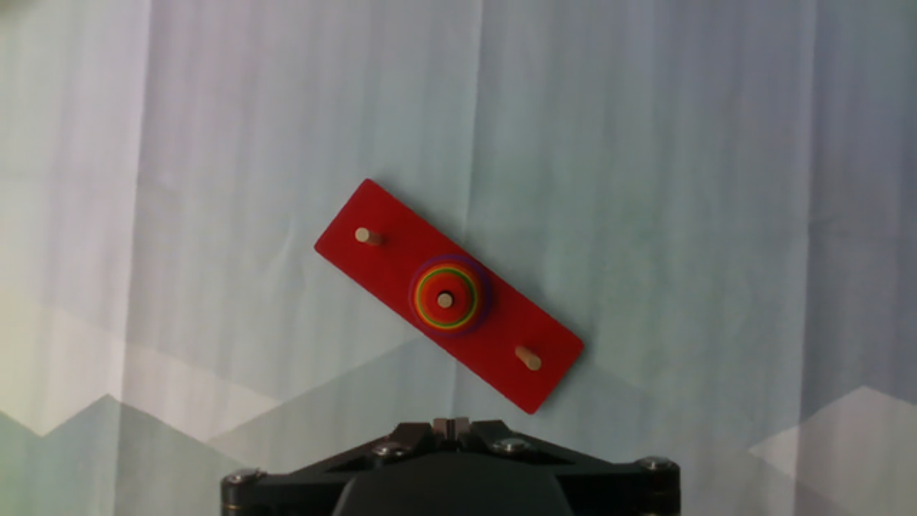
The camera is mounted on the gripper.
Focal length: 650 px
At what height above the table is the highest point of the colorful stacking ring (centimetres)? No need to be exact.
Its top is 7cm up.
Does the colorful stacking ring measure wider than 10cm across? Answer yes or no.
No.
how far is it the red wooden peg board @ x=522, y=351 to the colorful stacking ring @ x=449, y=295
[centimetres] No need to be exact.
Approximately 7cm.
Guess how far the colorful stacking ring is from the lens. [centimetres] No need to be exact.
Close to 36cm.
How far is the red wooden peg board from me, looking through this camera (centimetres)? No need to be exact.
Looks like 40cm.
